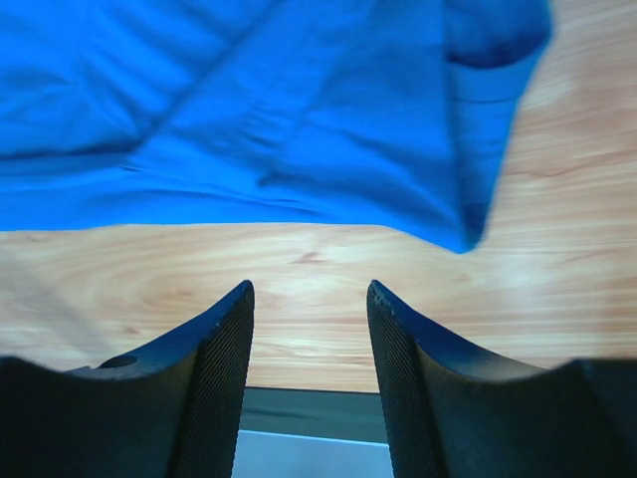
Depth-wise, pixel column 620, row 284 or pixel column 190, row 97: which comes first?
pixel column 190, row 97
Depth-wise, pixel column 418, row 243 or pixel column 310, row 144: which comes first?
pixel column 310, row 144
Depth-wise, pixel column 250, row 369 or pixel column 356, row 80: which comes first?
pixel column 356, row 80
